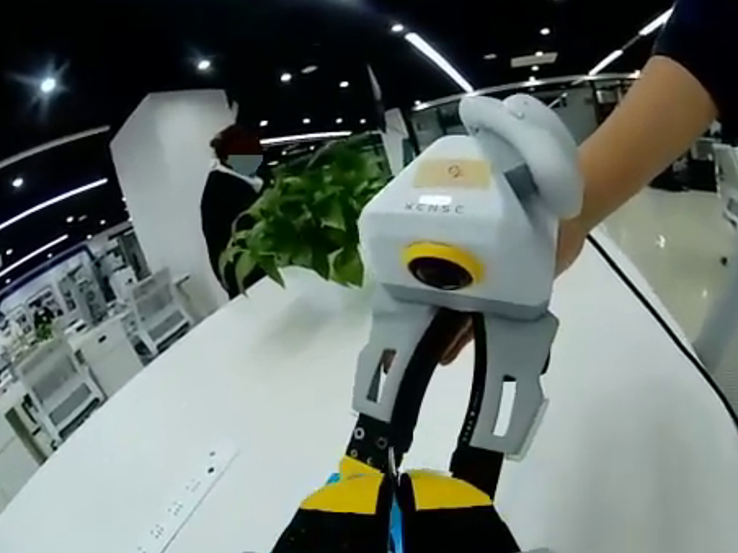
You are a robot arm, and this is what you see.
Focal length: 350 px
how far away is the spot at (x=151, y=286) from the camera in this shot 2373 millimetres.
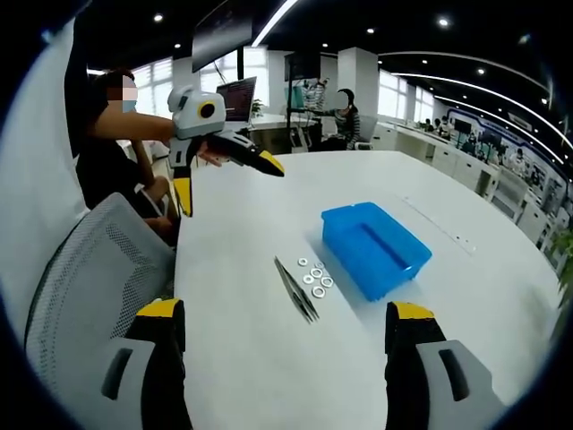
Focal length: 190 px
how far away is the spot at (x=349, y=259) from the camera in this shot 267 millimetres.
